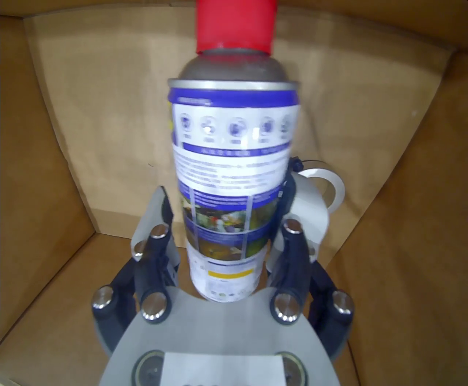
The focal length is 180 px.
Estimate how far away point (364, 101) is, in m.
0.106
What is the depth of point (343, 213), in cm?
15.5
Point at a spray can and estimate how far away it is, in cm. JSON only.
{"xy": [234, 102], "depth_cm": 5.9}
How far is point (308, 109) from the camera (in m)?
0.114
